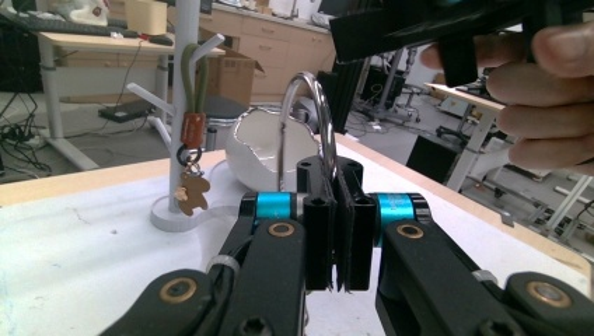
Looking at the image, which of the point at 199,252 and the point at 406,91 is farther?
the point at 406,91

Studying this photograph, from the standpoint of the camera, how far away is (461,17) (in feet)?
0.507

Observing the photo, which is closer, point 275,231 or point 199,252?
point 275,231

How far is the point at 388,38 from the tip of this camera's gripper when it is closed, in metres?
0.117

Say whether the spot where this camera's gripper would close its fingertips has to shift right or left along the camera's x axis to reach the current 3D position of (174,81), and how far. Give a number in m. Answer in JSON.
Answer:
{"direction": "left", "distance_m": 0.129}

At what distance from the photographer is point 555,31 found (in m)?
0.131

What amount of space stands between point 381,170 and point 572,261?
1.139 ft

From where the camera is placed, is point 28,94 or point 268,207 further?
point 28,94

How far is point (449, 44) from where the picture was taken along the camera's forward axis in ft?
0.561

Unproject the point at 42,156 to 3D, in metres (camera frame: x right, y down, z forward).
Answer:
(-1.266, -0.059, 1.499)

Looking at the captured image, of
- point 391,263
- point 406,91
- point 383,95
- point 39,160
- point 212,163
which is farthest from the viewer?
point 406,91

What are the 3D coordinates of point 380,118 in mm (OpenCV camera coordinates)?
(1006, -602, 3681)

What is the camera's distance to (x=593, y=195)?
2313 mm

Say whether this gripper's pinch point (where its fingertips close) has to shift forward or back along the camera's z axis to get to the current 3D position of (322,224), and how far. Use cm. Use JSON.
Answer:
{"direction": "back", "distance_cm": 3.5}

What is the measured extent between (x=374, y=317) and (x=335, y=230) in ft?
0.876

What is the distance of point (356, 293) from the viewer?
0.325 m

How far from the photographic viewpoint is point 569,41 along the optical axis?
0.128 metres

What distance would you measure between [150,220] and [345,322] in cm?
24.3

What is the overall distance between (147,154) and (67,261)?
163.4 centimetres

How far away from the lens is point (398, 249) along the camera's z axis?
0.064m

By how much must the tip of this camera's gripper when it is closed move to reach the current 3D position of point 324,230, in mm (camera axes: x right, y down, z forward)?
(-3, 9, -35)

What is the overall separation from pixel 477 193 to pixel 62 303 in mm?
2576

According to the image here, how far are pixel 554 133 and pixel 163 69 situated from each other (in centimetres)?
203.6

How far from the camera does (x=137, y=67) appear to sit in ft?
5.878

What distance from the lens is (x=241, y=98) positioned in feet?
7.843

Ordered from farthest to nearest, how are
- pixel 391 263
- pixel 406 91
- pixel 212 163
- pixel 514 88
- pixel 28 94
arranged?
pixel 406 91 → pixel 28 94 → pixel 212 163 → pixel 514 88 → pixel 391 263

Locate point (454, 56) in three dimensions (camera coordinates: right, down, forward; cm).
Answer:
(8.9, -6.3, 17.1)
